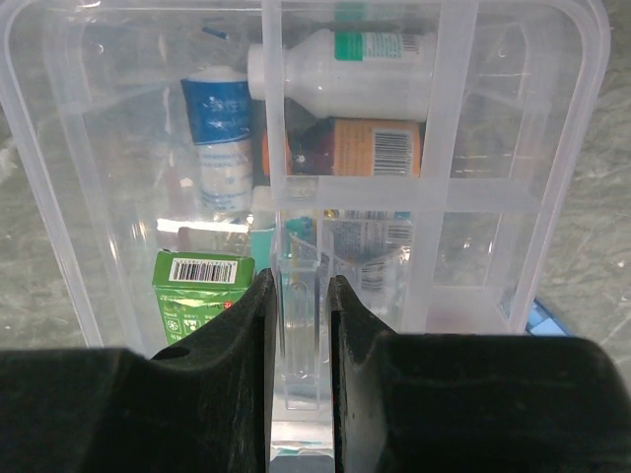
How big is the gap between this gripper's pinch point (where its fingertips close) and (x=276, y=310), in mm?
20

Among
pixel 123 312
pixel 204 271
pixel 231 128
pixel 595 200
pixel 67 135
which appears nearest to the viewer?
pixel 204 271

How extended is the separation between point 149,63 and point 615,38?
27.9 cm

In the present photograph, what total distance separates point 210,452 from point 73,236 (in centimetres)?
27.1

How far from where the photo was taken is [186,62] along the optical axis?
22.8cm

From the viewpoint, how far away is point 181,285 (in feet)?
0.434

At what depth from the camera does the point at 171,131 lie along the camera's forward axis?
0.245 m

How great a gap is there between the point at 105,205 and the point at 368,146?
18.6cm

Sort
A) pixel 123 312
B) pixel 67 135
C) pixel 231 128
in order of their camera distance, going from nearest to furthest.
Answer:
pixel 231 128
pixel 67 135
pixel 123 312

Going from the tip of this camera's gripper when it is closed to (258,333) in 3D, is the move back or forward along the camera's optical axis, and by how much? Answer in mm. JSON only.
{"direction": "back", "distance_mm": 50}

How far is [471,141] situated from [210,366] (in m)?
0.222

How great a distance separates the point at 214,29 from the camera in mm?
220

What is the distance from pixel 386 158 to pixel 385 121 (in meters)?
0.020

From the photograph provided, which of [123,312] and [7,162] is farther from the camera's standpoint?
[123,312]

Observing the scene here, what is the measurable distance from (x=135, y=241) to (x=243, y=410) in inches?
9.16

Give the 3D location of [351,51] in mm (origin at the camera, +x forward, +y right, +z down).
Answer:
(191, 14, -90)

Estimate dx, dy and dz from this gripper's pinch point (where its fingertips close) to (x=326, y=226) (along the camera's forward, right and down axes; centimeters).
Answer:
(10.2, 0.6, -2.2)

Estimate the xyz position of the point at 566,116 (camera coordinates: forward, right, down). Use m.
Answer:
(0.230, 0.146, -0.070)

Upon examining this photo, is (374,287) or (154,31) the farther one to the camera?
(374,287)

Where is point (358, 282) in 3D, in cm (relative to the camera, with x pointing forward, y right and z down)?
(26.3, 2.4, 3.3)

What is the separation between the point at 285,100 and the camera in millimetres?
218

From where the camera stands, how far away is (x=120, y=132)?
0.812 feet

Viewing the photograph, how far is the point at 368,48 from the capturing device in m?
0.192

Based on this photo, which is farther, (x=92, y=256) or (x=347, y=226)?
(x=92, y=256)

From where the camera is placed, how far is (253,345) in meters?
0.093

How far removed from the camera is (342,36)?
0.192 meters

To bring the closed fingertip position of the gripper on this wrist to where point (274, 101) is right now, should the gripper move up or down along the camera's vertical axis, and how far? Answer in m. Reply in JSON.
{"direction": "up", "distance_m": 0.089}
